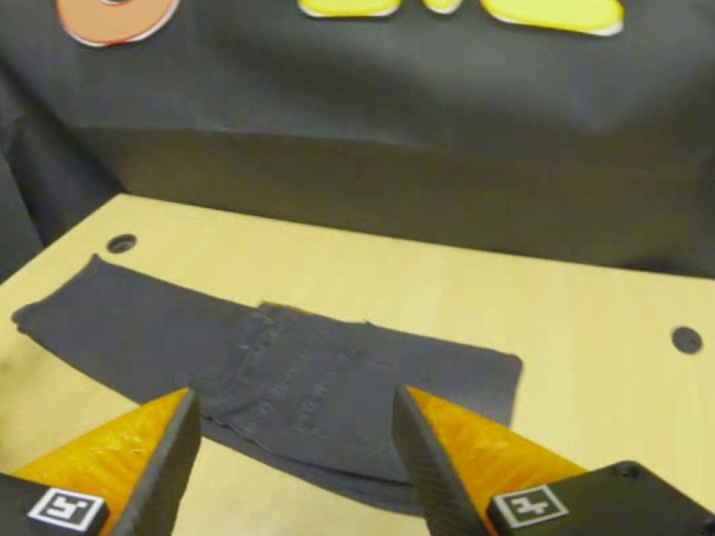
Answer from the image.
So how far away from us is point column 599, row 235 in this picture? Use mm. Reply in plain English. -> The z-distance from the camera to point column 599, row 235 is 521 mm.
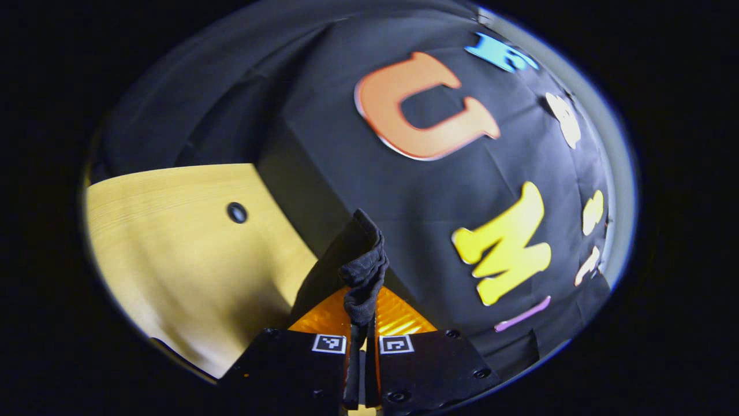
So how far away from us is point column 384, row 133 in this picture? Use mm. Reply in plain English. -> The z-distance from the camera to point column 384, row 133 is 363 mm.
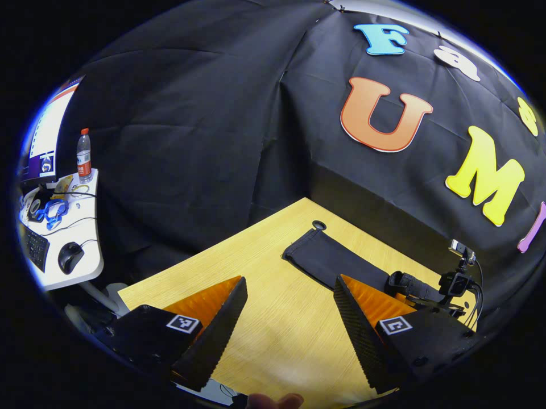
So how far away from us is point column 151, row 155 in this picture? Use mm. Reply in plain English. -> The z-distance from the camera to point column 151, row 155 is 524 mm.
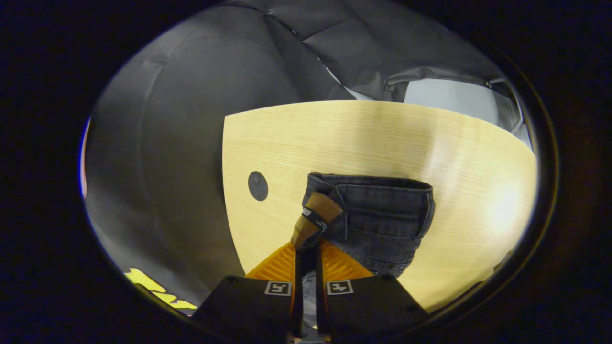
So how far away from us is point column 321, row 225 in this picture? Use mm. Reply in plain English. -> The z-distance from the camera to point column 321, row 225 is 121 mm.
